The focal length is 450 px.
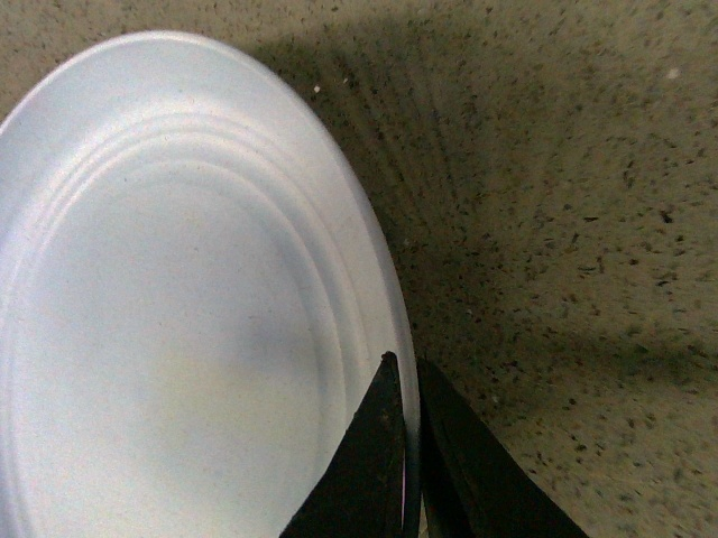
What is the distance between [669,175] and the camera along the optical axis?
11.0 cm

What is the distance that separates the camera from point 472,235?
0.126 m

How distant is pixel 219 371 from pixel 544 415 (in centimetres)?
9.2

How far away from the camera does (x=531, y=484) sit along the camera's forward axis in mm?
65

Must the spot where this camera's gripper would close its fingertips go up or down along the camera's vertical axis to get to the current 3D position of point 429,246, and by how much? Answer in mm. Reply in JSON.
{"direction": "up", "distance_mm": 31}

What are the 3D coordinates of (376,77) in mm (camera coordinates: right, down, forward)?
(5, -64, 144)

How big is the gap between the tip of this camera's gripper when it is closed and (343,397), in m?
0.023

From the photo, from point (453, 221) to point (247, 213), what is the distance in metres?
0.061

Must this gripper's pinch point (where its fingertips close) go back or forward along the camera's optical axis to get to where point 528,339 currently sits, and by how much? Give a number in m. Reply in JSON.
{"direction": "forward", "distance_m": 0.018}

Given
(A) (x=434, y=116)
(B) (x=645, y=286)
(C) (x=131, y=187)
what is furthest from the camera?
(C) (x=131, y=187)

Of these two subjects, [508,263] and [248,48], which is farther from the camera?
[248,48]

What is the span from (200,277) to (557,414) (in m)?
0.109

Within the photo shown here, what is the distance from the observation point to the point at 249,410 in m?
0.128

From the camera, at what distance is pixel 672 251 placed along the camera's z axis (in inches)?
4.27

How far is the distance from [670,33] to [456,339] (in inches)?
3.76

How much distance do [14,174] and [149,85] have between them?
7.1 centimetres

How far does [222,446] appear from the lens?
0.428 ft

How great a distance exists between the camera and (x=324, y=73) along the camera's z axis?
0.492 ft

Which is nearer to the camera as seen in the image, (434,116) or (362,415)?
(362,415)

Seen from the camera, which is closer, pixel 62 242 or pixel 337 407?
pixel 337 407

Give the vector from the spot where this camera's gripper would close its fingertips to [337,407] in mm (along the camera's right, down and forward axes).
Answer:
(-14, 13, 17)

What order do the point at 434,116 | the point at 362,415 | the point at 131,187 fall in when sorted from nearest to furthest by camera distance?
the point at 362,415 < the point at 434,116 < the point at 131,187

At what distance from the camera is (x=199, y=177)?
144mm

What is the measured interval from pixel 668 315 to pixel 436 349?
57mm

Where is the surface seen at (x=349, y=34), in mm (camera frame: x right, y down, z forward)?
(-3, -81, 150)

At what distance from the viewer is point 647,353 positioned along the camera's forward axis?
0.355 ft

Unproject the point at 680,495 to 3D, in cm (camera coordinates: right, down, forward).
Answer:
(7.5, 5.2, 10.3)
